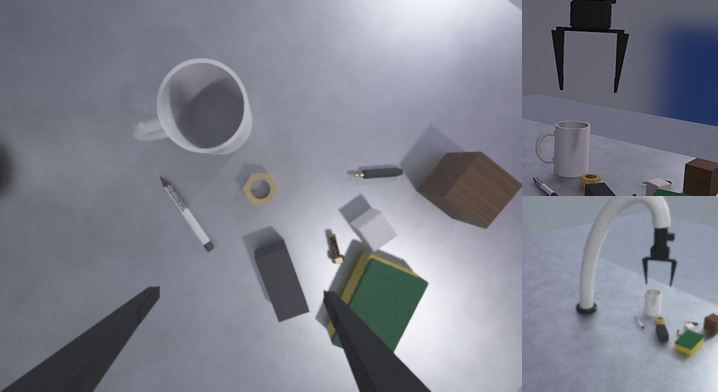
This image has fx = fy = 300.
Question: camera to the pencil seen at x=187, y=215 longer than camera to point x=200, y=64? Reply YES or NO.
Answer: YES

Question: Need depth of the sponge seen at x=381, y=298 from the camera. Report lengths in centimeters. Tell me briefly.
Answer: It's 31.6 cm away.

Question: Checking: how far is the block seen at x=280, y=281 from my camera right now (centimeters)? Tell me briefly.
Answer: It's 31.2 cm away.

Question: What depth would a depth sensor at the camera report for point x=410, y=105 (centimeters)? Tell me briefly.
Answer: About 32.1 cm.

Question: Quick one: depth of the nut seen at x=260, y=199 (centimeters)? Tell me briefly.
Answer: The nut seen at x=260, y=199 sits about 31.6 cm away.

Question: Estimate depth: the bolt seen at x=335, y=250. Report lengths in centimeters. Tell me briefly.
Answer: The camera is 33.0 cm from the bolt seen at x=335, y=250.

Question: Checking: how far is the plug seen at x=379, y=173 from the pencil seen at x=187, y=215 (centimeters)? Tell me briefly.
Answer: It comes to 20.9 cm.

